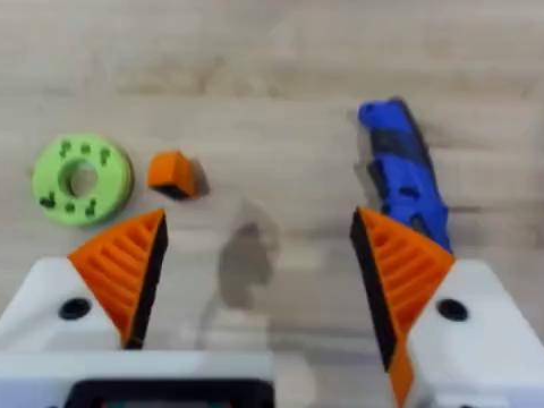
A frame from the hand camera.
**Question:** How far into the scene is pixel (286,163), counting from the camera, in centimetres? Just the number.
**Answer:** 39.7

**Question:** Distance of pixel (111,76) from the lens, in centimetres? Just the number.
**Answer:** 41.3

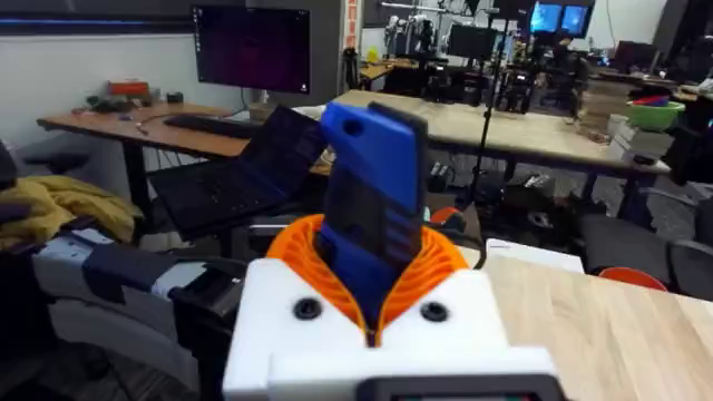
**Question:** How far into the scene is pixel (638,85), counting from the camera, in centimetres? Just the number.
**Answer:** 227.0

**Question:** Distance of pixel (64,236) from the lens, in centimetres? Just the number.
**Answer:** 42.6

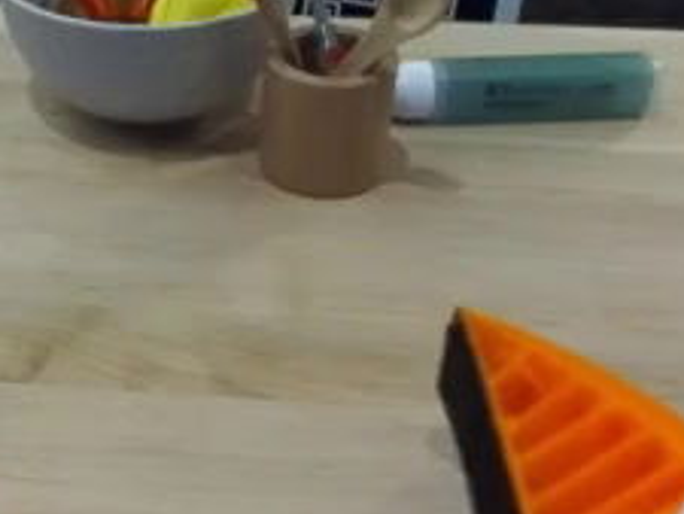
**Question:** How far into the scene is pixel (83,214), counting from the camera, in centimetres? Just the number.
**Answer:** 48.4

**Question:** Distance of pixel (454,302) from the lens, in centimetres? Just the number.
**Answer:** 45.9

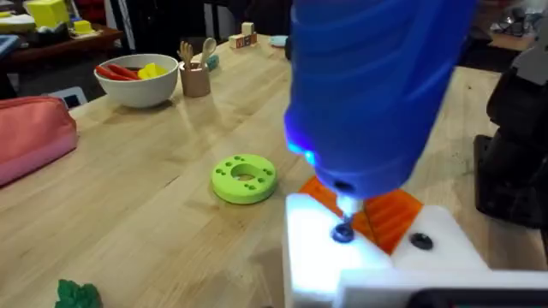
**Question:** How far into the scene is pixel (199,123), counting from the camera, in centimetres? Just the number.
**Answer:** 57.1

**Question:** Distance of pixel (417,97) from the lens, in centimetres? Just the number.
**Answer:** 9.4

